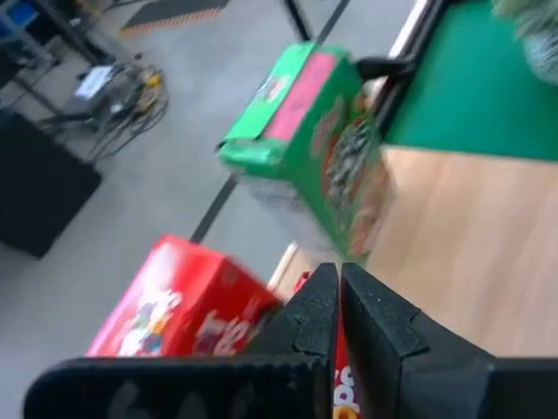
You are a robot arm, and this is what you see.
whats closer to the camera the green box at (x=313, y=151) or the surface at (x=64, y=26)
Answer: green box at (x=313, y=151)
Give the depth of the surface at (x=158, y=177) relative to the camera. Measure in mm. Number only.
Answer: 2093
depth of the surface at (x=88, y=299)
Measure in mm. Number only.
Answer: 1782
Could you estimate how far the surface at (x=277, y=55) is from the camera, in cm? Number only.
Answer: 224.0
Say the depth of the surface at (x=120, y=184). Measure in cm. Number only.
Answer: 223.2
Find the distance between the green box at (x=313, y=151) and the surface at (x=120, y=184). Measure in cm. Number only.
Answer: 225.9
